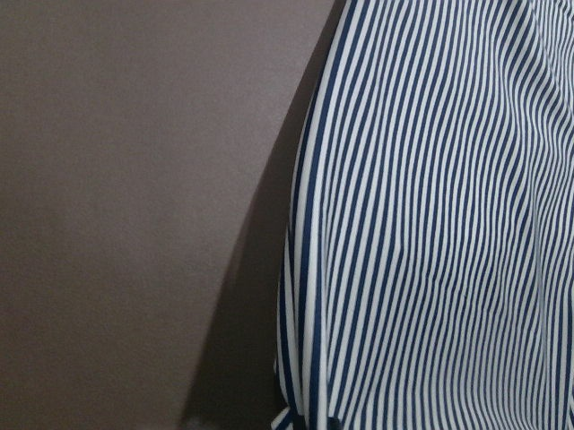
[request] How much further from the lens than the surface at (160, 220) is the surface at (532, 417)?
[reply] Approx. 94 mm.
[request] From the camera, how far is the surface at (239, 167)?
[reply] Approx. 174 mm.
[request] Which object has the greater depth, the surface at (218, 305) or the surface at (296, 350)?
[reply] The surface at (218, 305).
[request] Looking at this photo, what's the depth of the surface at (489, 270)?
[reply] Approx. 240 mm.
